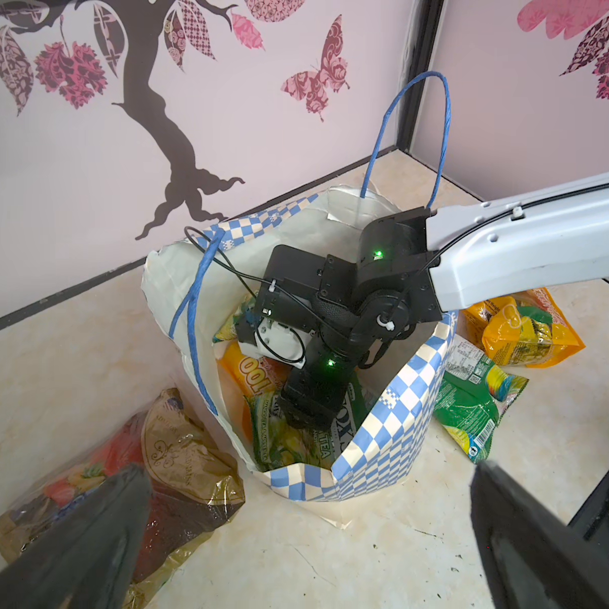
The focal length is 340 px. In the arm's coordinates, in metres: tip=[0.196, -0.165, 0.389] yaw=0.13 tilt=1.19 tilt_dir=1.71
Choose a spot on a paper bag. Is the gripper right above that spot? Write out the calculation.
Paper bag: at (387, 447)
Spot straight below the gripper: (311, 579)
Offset right in the picture ~ 0.056 m
Offset up in the picture ~ 0.054 m
Picture right, in the arm's axes = (cos(yaw), sin(yaw)) = (cos(0.13), sin(0.13)) = (0.992, 0.130)
Picture up, in the arm's axes = (-sin(yaw), cos(yaw)) = (-0.130, 0.992)
Move = offset right * picture right + offset up * picture up = 0.056 * (0.992, 0.130) + 0.054 * (-0.130, 0.992) = (0.049, 0.061) m
New position = tip + move = (0.196, -0.165) + (0.049, 0.061) = (0.245, -0.104) m
Length of the move = sqrt(0.049**2 + 0.061**2) = 0.078 m
Lined up (within 0.02 m)? 0.078 >= 0.02, so no
